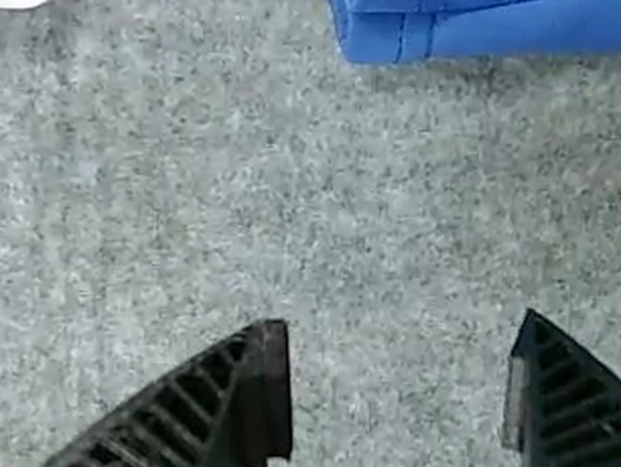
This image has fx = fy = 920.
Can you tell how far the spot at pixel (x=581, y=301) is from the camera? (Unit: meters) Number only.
0.188

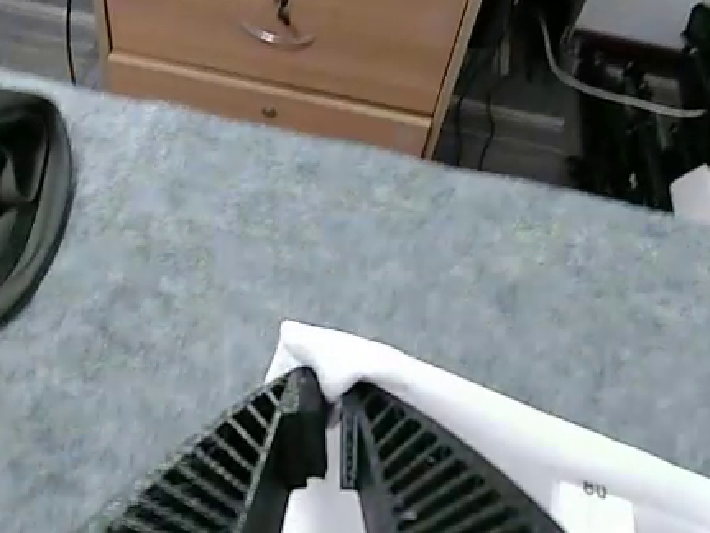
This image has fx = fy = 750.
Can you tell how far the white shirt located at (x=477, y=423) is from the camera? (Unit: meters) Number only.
0.148

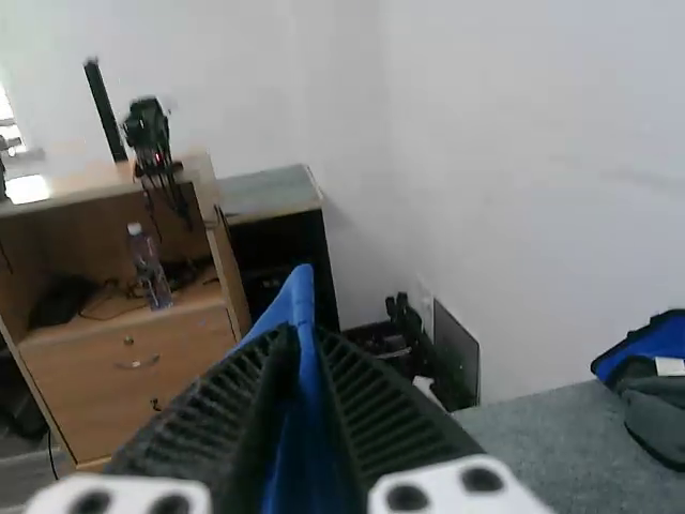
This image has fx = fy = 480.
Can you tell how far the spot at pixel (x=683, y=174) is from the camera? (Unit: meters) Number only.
0.492

